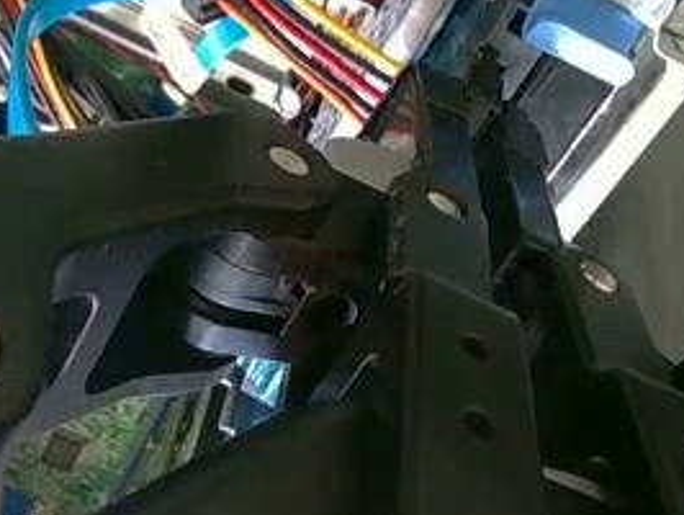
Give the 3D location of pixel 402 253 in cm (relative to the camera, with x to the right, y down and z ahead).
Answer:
(0.7, -0.1, 10.9)

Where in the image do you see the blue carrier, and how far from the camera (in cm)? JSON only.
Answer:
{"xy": [579, 19], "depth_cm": 14.3}

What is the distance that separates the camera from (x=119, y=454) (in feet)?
1.422

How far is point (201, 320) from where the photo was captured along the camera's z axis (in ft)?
0.367

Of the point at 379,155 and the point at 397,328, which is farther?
the point at 379,155

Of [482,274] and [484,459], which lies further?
[482,274]

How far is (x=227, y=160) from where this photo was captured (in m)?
0.110

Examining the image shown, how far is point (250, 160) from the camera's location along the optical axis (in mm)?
112

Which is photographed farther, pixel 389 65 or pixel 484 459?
pixel 389 65

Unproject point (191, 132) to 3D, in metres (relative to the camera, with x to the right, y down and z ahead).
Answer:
(-0.016, -0.014, 0.111)

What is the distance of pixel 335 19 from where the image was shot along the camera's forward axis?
0.158 m

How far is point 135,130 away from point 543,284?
0.054m

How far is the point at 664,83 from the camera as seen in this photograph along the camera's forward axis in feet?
0.506

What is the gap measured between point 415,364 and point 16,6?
203 mm

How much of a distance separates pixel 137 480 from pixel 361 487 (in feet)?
1.203

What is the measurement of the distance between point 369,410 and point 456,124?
6.3cm

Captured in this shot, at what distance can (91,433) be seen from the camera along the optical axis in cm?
42.8

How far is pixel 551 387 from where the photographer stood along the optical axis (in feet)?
0.388
